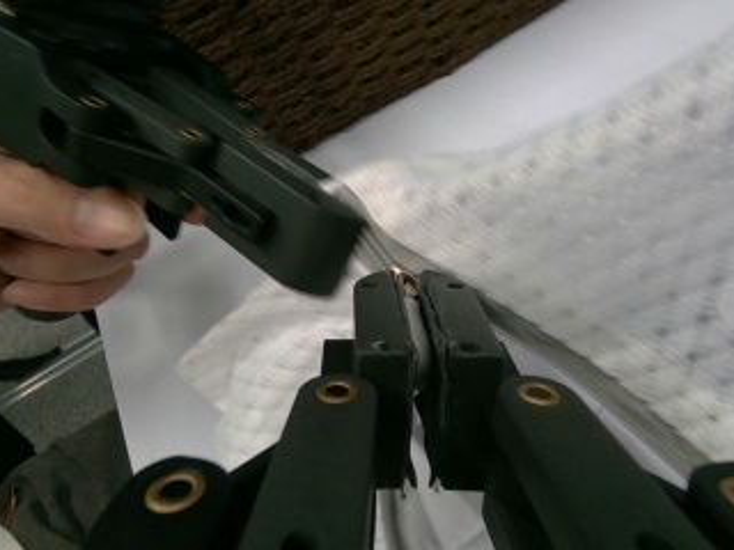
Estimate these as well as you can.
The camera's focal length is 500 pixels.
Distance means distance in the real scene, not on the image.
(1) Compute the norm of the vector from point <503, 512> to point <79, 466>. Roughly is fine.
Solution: 356 mm
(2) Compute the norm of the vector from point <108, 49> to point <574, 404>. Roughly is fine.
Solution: 154 mm
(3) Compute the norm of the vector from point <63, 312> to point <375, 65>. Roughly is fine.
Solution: 216 mm
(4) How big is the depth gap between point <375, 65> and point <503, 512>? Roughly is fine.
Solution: 232 mm
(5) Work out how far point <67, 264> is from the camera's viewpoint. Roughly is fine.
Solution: 175 mm
